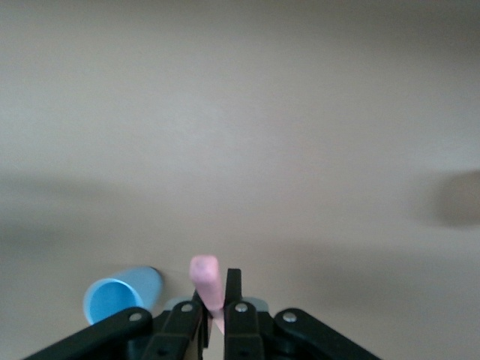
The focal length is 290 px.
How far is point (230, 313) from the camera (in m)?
0.115
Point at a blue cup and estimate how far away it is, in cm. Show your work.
Position in the image: (136, 286)
Edges: (83, 302), (162, 284)
Size in the image = sqrt((162 - 83)**2 + (302 - 284)**2) = 81 px
Real size ~ 11.5 cm
Depth = focal length * real size / size in the image = 290 * 11.5 / 81 = 41.2 cm
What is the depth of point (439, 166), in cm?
44.1
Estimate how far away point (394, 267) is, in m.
0.448
